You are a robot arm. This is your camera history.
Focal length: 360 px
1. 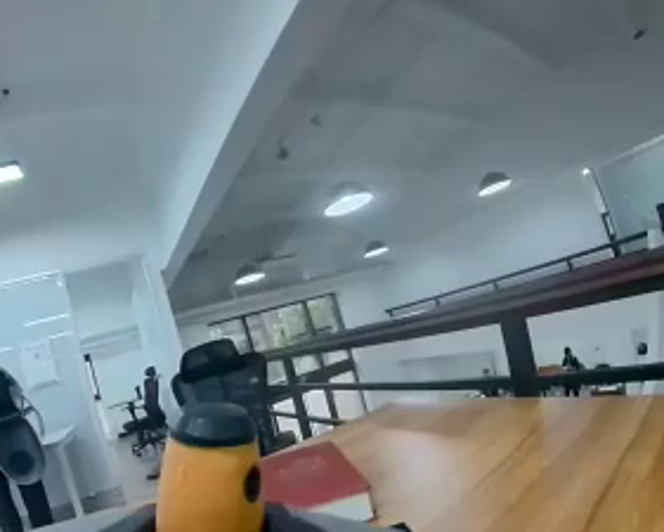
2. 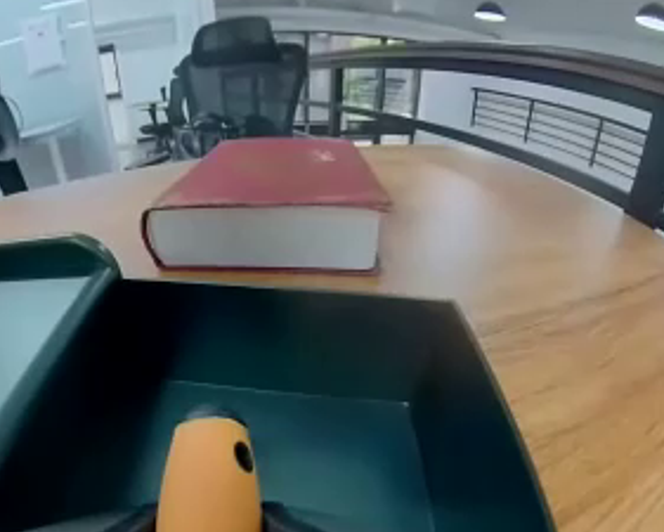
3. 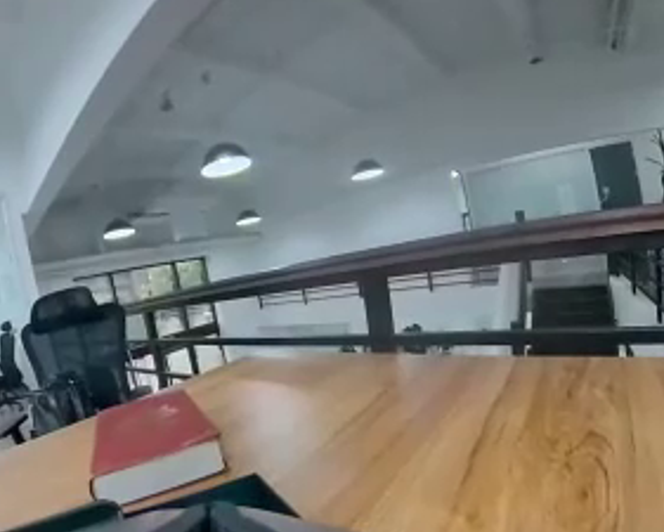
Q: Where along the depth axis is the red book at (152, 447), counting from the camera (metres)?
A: 0.36 m
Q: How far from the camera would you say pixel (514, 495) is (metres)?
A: 0.29 m
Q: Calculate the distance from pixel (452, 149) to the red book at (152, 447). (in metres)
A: 5.66 m
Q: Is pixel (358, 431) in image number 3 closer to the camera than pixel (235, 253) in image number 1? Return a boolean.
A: true
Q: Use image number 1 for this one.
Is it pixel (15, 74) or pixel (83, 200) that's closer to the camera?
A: pixel (15, 74)
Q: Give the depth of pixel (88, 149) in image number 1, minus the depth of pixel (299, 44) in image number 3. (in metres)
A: -0.81 m
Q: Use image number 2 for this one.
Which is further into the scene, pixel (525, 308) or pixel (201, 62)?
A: pixel (201, 62)
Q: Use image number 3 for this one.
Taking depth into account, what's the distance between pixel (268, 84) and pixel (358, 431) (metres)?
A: 4.65 m
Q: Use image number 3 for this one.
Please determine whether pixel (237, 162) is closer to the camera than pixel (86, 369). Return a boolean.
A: false
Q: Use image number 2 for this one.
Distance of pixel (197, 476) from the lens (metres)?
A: 0.08 m
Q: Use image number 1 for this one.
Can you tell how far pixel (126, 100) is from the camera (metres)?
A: 2.77 m
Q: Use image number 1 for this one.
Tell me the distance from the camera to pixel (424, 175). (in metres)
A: 6.37 m
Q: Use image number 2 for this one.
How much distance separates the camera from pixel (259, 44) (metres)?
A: 1.26 m
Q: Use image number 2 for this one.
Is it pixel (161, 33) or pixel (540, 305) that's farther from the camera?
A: pixel (161, 33)
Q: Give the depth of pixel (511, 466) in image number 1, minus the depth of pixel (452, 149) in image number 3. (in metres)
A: -4.82 m
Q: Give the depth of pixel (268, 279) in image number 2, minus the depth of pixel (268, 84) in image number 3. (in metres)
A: -4.07 m
